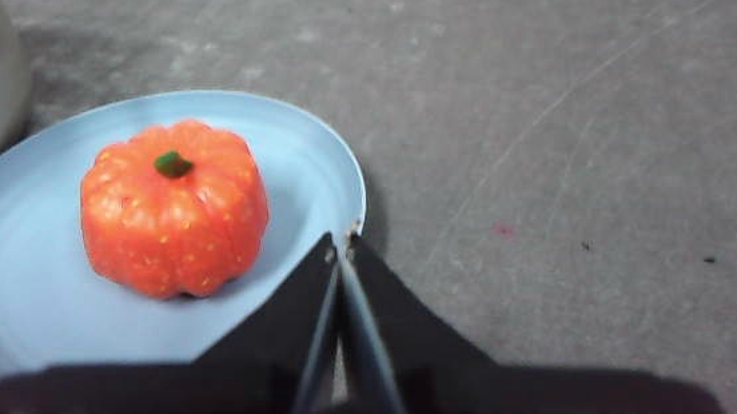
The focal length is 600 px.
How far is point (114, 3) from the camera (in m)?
0.541
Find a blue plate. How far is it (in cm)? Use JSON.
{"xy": [7, 297], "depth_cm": 26.8}
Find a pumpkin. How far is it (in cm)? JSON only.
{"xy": [174, 199], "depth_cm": 23.9}
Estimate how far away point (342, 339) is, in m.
0.114
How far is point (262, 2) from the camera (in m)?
0.530
